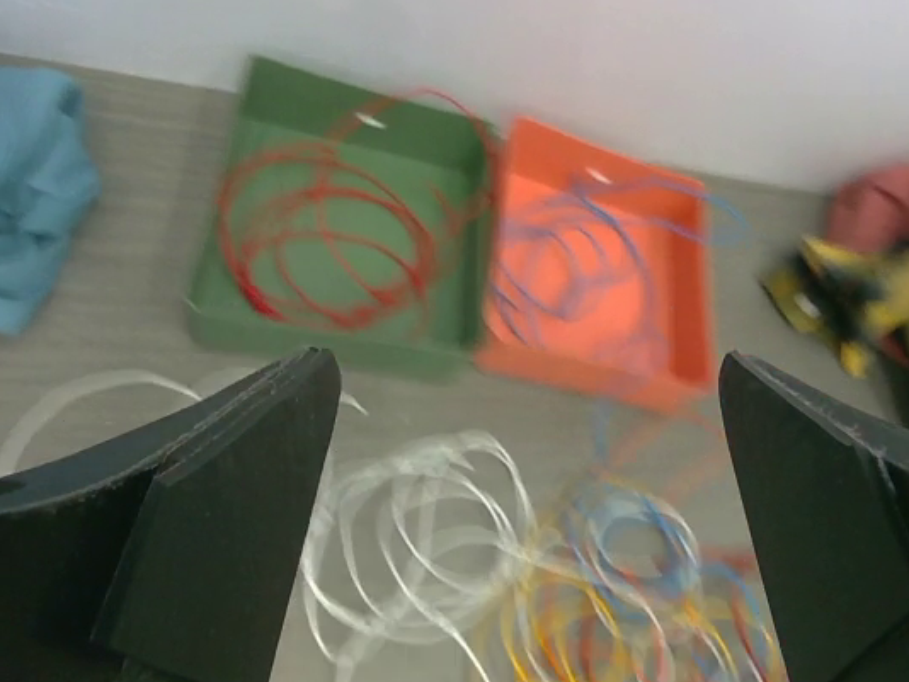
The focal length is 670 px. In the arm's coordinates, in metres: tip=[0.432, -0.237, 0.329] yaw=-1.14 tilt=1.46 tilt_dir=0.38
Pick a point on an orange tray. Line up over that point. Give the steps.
Orange tray: at (593, 373)
Where the gripper would land: (323, 583)
Gap right in the image ≈ 0.159 m
Gap up in the image ≈ 0.142 m
Image right, in the arm's axes = (cos(yaw), sin(yaw)) = (cos(-1.14), sin(-1.14)) = (0.418, -0.909)
Image up, in the arm's axes = (-sin(yaw), cos(yaw)) = (0.909, 0.418)
Move = gap right × image right + gap up × image up = 0.159 × (0.418, -0.909) + 0.142 × (0.909, 0.418) = (0.196, -0.085) m
New position = tip + move = (0.432, -0.237) + (0.196, -0.085) = (0.628, -0.322) m
Length of the move = √(0.196² + (-0.085)²) = 0.214 m
Lined up before moving (within 0.02 m)? 0.214 ≥ 0.02, so no
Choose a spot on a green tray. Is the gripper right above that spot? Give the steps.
Green tray: at (387, 346)
Where the gripper would land: (323, 583)
Gap right in the image ≈ 0.010 m
Gap up in the image ≈ 0.131 m
Image right, in the arm's axes = (cos(yaw), sin(yaw)) = (cos(-1.14), sin(-1.14)) = (0.418, -0.909)
Image up, in the arm's axes = (-sin(yaw), cos(yaw)) = (0.909, 0.418)
Move = gap right × image right + gap up × image up = 0.010 × (0.418, -0.909) + 0.131 × (0.909, 0.418) = (0.123, 0.046) m
New position = tip + move = (0.432, -0.237) + (0.123, 0.046) = (0.555, -0.191) m
Length of the move = √(0.123² + 0.046²) = 0.131 m
Lined up (within 0.02 m)? 0.131 ≥ 0.02, so no
